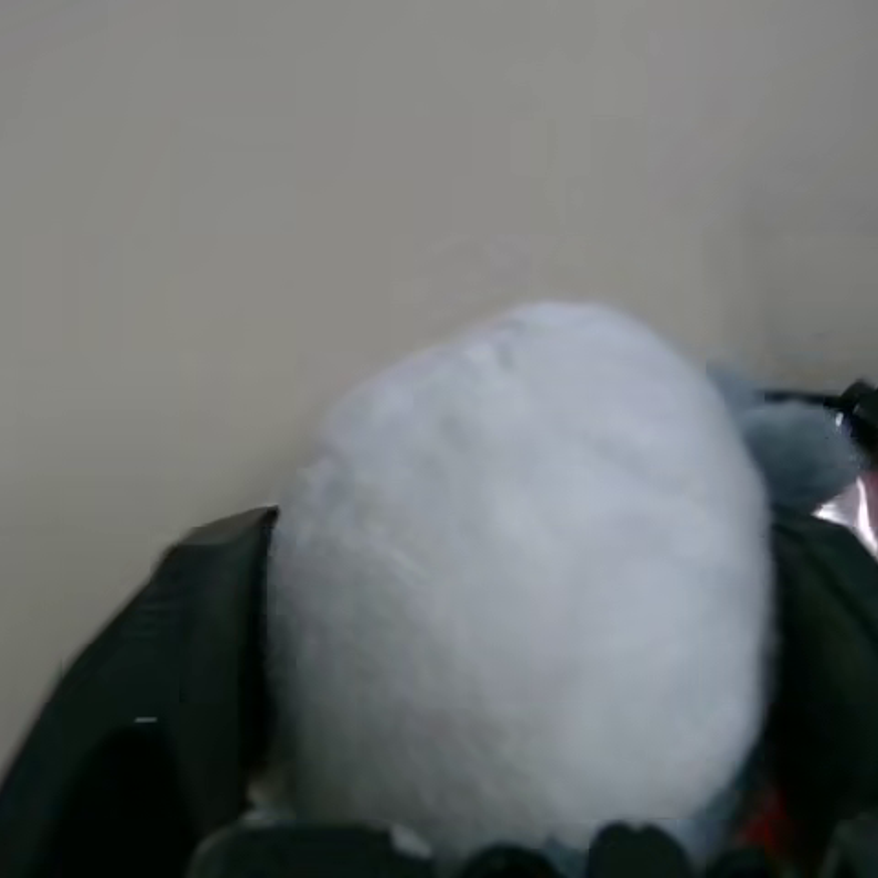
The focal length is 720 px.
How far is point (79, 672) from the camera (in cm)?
6.4
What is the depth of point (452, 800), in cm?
6.3
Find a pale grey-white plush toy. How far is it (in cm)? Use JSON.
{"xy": [520, 567], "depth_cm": 6.6}
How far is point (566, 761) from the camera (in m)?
0.061
